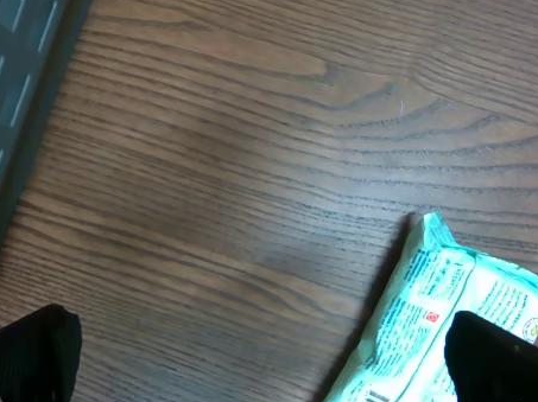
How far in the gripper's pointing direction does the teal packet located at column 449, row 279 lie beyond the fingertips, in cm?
About 7.6cm.
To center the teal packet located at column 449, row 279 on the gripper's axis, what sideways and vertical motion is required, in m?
Right by 0.091m, down by 0.046m.
